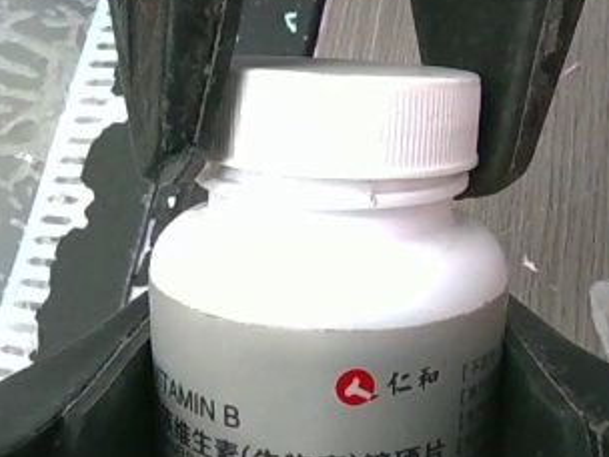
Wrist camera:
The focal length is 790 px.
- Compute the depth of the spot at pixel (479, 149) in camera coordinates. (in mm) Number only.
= 112
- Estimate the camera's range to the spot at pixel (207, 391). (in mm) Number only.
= 97
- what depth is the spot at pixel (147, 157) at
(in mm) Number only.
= 98
